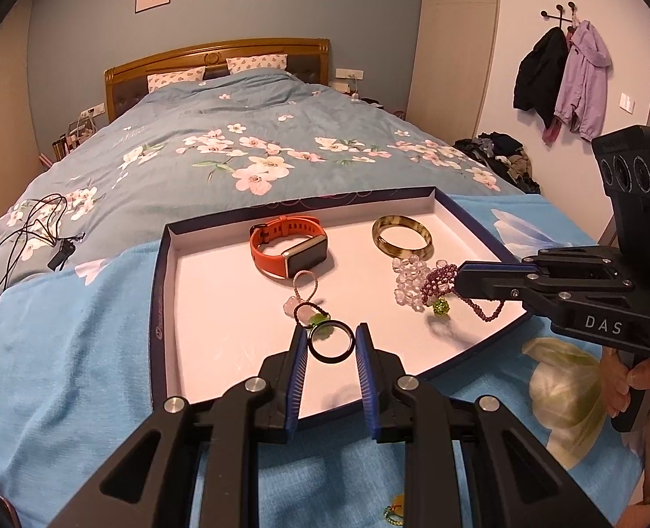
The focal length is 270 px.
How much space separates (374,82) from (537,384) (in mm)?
2578

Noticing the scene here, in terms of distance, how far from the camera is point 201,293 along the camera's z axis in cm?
19.8

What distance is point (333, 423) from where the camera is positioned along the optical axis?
0.137 m

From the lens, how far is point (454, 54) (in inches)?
58.17

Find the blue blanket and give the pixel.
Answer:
(63, 354)

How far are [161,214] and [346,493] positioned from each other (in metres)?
0.428

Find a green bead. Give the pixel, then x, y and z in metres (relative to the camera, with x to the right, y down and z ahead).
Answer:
(313, 320), at (-0.008, 0.038, 0.180)

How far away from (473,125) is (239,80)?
5.540ft

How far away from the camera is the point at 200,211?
0.386 metres

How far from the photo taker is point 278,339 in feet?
0.580

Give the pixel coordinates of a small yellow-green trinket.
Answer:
[395, 508]

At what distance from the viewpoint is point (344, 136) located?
0.833 m

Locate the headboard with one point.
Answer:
[217,57]

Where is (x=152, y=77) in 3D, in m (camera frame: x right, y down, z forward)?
(-1.248, -1.334, 1.294)

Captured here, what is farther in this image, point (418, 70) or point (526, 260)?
point (418, 70)

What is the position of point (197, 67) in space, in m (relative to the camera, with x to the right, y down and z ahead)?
(-0.934, -1.425, 1.419)

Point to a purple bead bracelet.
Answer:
[441,282]

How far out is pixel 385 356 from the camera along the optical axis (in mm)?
95

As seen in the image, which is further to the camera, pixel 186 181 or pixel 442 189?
pixel 442 189

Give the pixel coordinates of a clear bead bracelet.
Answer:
(408, 279)

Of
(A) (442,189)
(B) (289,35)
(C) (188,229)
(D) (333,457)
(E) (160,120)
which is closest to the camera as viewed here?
(D) (333,457)

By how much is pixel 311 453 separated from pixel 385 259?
174 millimetres

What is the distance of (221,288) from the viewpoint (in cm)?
20.4
